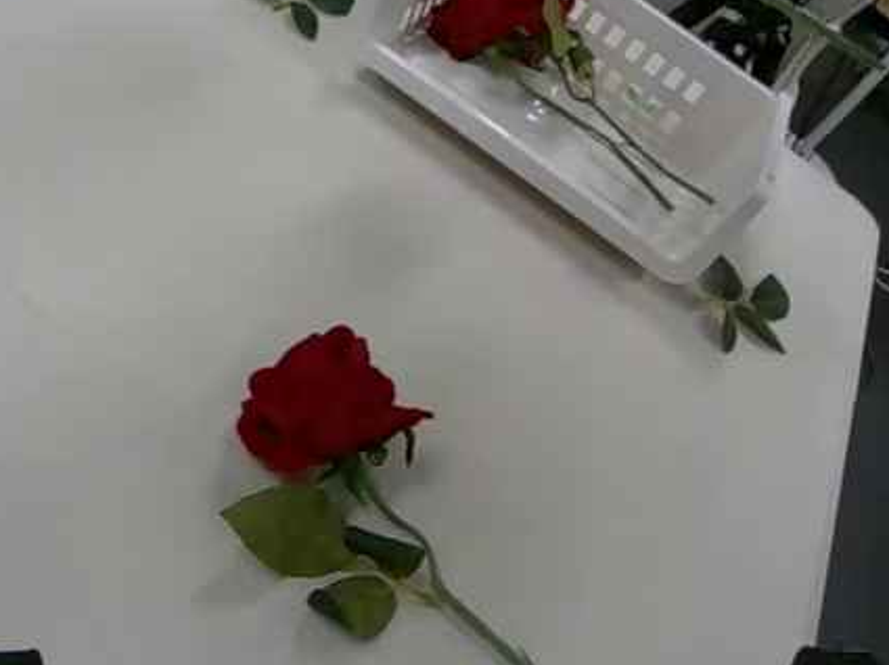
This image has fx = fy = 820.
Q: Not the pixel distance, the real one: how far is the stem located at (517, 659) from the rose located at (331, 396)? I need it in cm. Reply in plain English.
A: The stem located at (517, 659) and the rose located at (331, 396) are 16.6 cm apart.
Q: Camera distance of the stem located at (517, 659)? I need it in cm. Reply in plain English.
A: Along the camera's viewing axis, the stem located at (517, 659) is 41.7 cm out.
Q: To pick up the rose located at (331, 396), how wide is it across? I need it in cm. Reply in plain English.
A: The rose located at (331, 396) is roughly 7.9 cm across.
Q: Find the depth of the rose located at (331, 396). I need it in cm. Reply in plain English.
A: From the lens, the rose located at (331, 396) is about 40.9 cm away.
